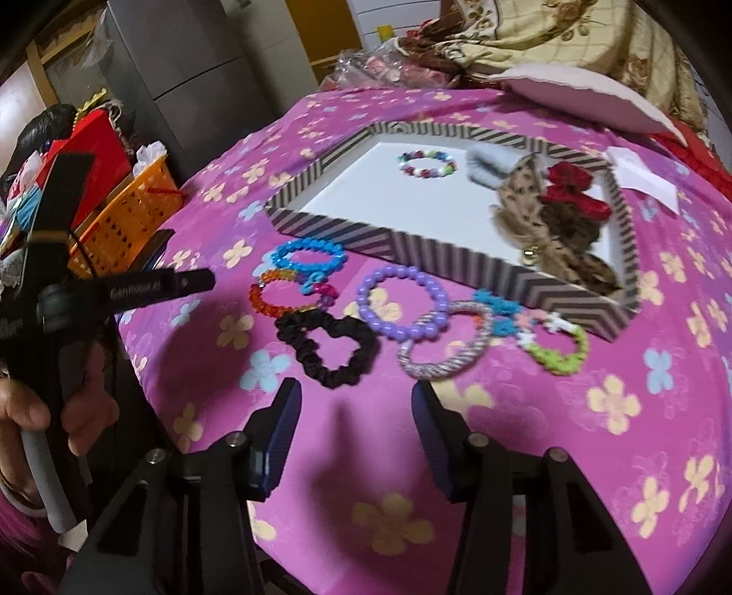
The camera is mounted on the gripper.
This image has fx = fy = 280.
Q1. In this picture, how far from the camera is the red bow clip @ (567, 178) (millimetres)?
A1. 199

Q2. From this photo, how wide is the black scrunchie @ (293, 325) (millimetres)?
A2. 49

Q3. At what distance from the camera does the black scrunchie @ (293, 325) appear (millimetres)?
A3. 201

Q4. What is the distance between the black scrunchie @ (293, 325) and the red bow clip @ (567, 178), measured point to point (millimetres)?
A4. 301

